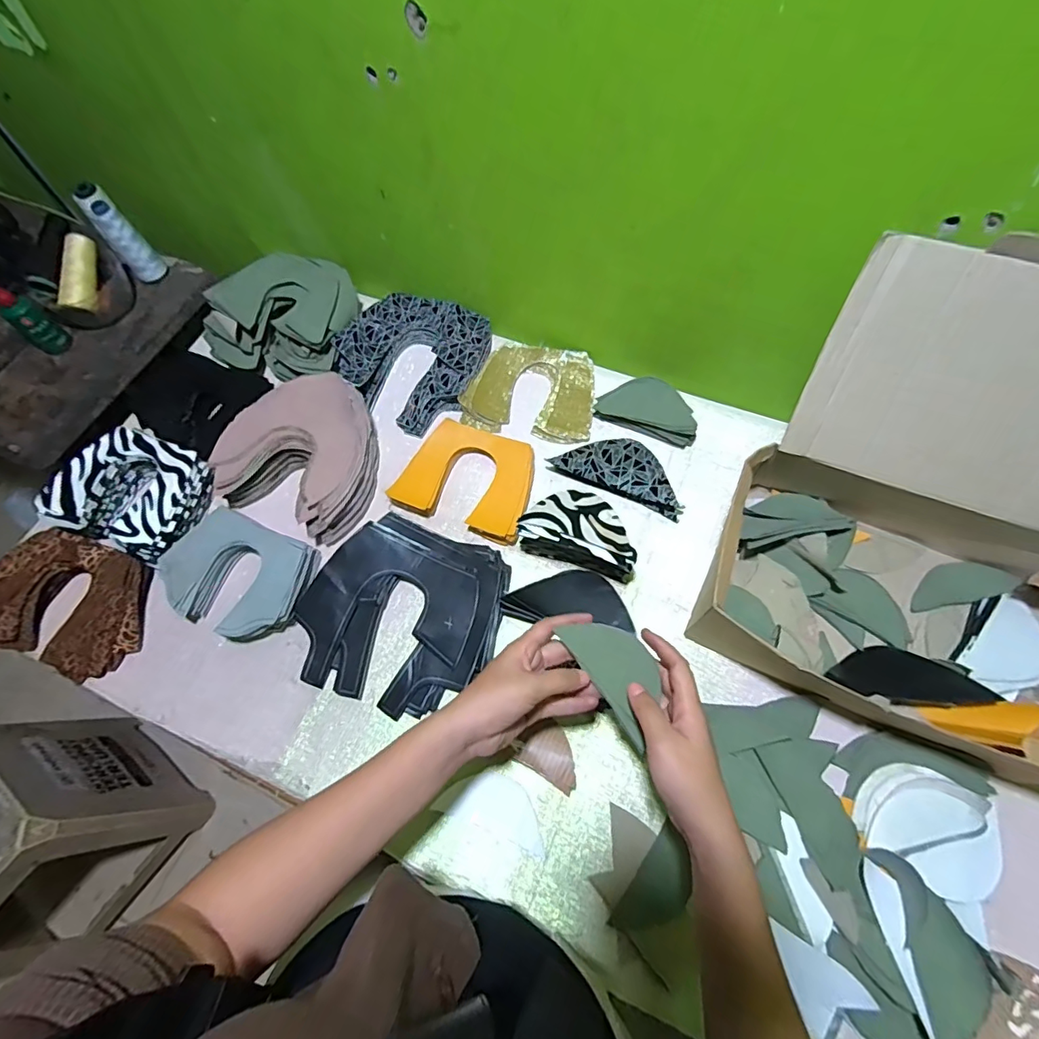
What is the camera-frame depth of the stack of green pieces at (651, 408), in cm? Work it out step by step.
Edge pixels: (596, 400), (696, 436)
Physical size across the line of sight ≈ 13.1 cm
Size in the image = √((696 - 596)² + (436 - 400)²) = 106 px
Focal length ≈ 510 px
Distance = focal length · physical size / size in the image = 510 · 13.1 / 106 = 63.0 cm
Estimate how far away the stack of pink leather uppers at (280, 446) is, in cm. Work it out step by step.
Edge pixels: (319, 373), (319, 546)
Physical size across the line of sight ≈ 21.0 cm
Size in the image = 546 - 373 = 173 px
Distance = focal length · physical size / size in the image = 510 · 21.0 / 173 = 61.9 cm
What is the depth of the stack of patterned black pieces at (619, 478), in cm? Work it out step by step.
Edge pixels: (550, 458), (681, 512)
Physical size across the line of sight ≈ 16.8 cm
Size in the image = √((681 - 550)² + (512 - 458)²) = 142 px
Distance = focal length · physical size / size in the image = 510 · 16.8 / 142 = 60.3 cm
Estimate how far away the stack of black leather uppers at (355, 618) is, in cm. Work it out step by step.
Edge pixels: (305, 591), (492, 657)
Physical size across the line of sight ≈ 21.3 cm
Size in the image = √((492 - 305)² + (657 - 591)²) = 198 px
Distance = focal length · physical size / size in the image = 510 · 21.3 / 198 = 54.9 cm
